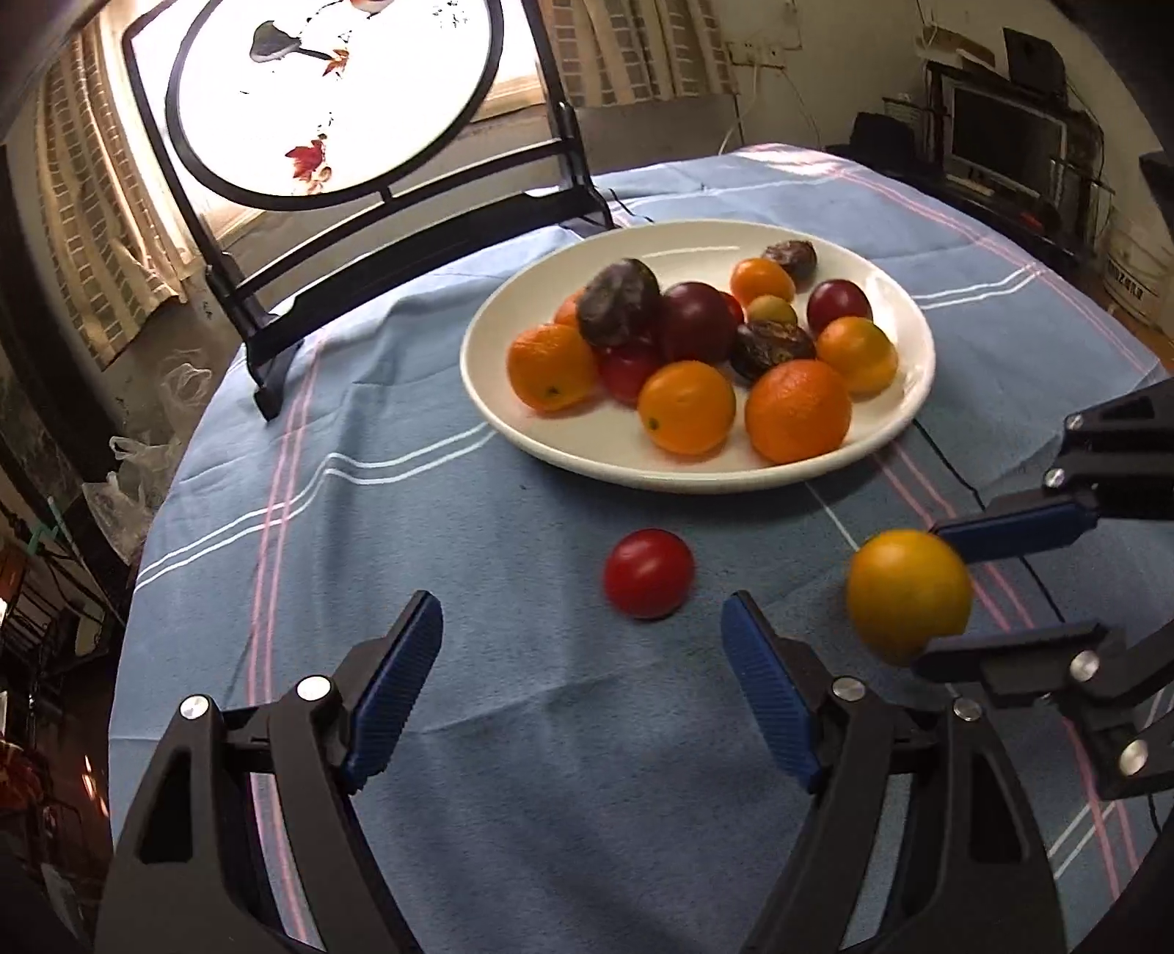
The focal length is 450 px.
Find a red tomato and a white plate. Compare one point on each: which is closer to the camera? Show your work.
Red tomato: at (648, 573), depth ≈ 14.0 cm
White plate: at (910, 330), depth ≈ 18.1 cm
Comparison: 14.0 < 18.1
Closer: red tomato
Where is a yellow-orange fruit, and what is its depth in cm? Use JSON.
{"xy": [908, 593], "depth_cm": 8.8}
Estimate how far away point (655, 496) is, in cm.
18.5
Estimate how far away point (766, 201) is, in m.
0.397
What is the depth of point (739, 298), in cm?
23.4
